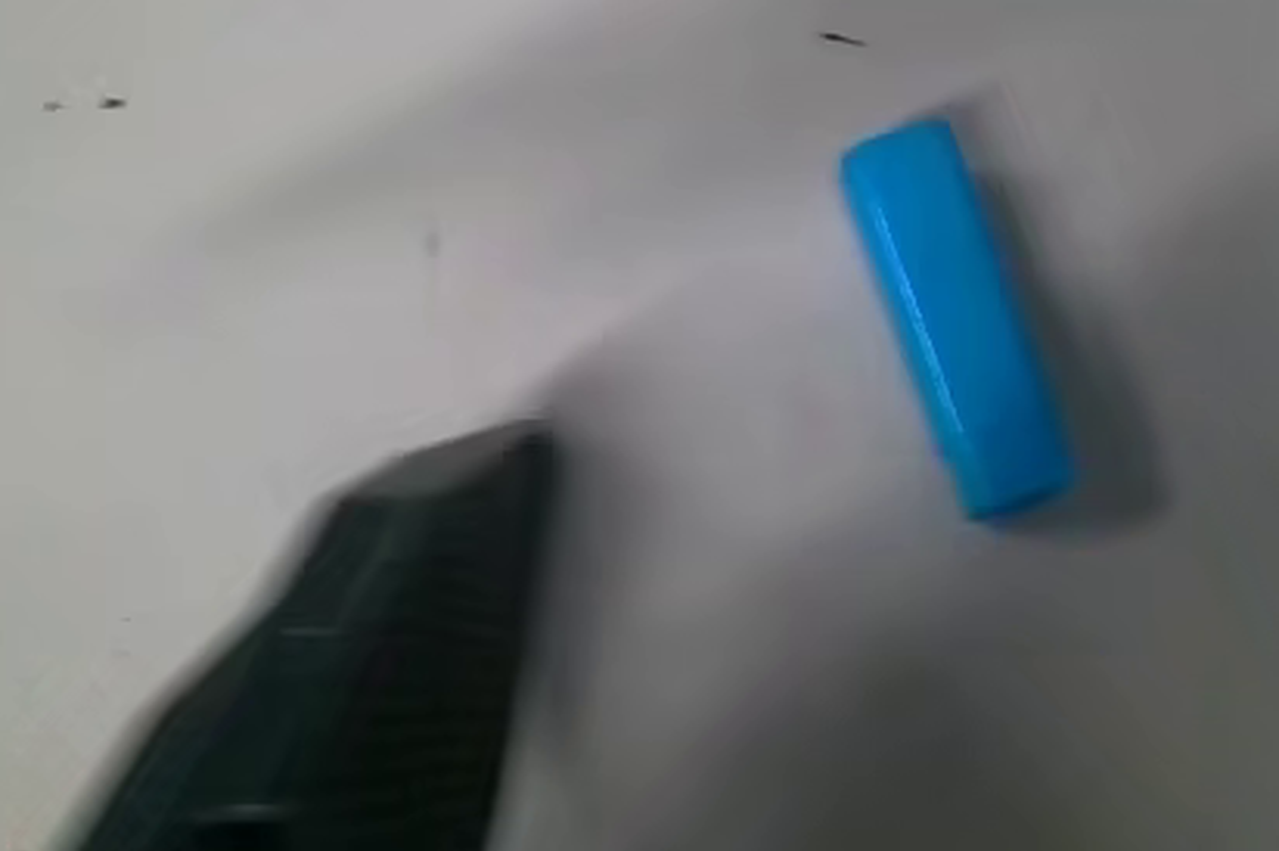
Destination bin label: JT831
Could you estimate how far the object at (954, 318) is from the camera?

~4.0 inches

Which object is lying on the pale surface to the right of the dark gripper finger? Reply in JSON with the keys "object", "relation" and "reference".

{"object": "blue rounded bar", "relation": "on", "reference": "pale surface"}

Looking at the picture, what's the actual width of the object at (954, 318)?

~0.4 inches

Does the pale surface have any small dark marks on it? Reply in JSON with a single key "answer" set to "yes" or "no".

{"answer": "yes"}

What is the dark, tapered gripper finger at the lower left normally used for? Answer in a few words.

gripping objects

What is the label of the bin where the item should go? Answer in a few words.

JT831

